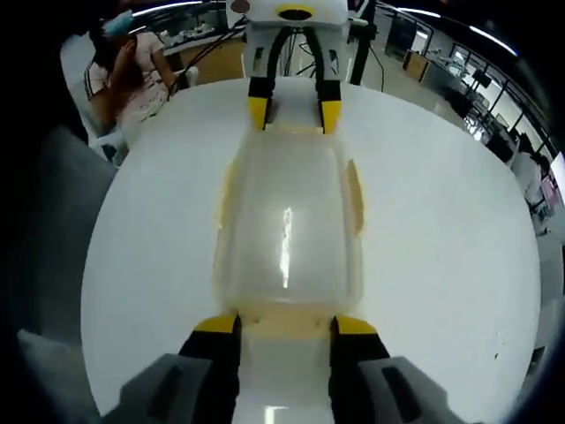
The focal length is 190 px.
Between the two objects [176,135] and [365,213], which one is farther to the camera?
[176,135]

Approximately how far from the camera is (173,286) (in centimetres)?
12.9

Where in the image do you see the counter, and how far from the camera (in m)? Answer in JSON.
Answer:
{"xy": [441, 238], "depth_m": 0.147}

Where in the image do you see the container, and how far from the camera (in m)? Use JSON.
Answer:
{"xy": [287, 221], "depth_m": 0.150}

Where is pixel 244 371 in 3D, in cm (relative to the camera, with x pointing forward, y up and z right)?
(10.5, -10.7, -2.9)

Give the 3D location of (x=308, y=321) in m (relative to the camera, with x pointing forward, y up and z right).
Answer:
(0.112, -0.063, 0.017)

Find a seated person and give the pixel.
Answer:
[132, 75]

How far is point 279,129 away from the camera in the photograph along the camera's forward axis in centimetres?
19.8

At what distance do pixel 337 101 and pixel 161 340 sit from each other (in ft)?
0.893

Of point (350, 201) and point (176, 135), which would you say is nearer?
point (350, 201)

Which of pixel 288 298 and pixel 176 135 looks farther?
pixel 176 135

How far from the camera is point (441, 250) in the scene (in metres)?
0.142

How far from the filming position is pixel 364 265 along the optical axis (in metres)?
0.137

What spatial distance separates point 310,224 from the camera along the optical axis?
149 mm

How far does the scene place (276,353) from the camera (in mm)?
111

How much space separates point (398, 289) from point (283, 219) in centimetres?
11.5

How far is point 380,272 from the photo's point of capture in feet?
0.443

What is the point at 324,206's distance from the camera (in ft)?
0.510

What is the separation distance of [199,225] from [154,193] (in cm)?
7.8

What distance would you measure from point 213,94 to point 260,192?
0.796 ft
